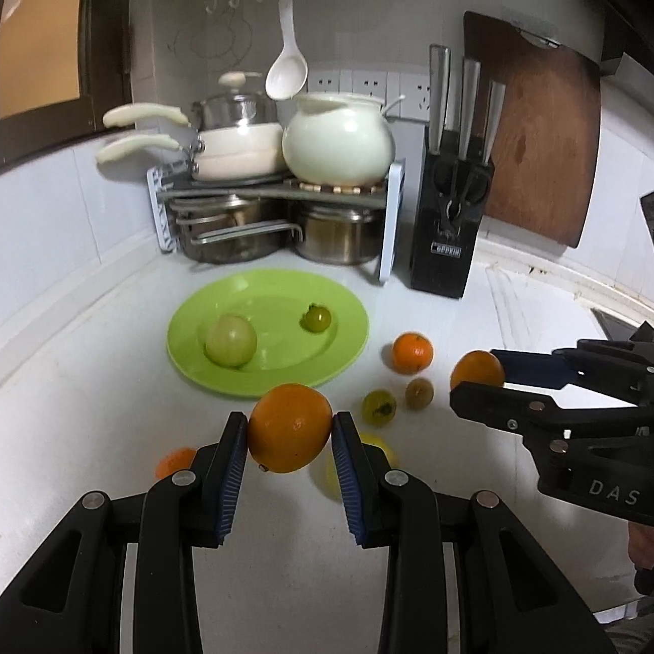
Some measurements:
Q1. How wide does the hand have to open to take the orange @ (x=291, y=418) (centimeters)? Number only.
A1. 3.0

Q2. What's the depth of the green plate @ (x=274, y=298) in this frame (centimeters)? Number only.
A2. 39.3

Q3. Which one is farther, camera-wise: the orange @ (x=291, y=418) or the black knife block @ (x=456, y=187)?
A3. black knife block

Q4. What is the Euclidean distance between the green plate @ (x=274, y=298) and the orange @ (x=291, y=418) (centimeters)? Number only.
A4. 29.6

